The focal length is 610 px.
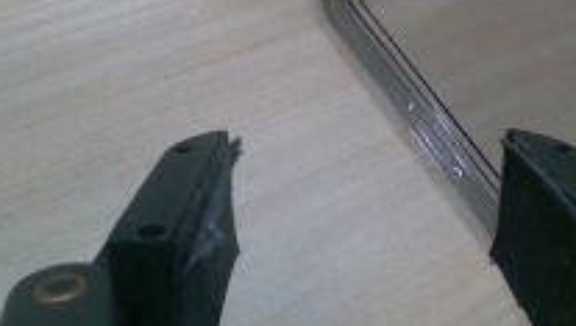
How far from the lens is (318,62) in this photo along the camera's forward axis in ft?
0.622

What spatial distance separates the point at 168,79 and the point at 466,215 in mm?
95

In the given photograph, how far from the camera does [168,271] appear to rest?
73 millimetres

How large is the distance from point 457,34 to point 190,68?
0.096m

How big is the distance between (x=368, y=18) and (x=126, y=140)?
0.092 m

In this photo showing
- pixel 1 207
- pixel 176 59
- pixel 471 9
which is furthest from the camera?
pixel 471 9

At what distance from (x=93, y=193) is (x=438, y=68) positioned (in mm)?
116

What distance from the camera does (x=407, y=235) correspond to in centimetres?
16.7

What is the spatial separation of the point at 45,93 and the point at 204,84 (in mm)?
43

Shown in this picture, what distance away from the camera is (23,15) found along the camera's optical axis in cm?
17.5

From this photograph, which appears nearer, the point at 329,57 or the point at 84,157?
the point at 84,157

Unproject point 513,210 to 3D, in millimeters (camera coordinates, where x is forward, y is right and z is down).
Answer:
(94, 35, 7)

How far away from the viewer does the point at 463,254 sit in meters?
0.167

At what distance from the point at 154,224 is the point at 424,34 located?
154 mm

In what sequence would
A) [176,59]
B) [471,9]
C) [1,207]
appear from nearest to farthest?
[1,207] → [176,59] → [471,9]

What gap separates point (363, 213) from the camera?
167mm

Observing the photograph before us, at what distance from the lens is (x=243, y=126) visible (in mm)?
172

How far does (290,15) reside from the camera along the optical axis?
0.646 ft

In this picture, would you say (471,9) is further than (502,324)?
Yes

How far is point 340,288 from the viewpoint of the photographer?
155 mm

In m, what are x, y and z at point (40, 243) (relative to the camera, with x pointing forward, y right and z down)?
(0.145, -0.058, 0.019)

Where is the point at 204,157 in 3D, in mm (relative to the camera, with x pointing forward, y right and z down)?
(95, -13, -1)

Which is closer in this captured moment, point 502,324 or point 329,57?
point 502,324
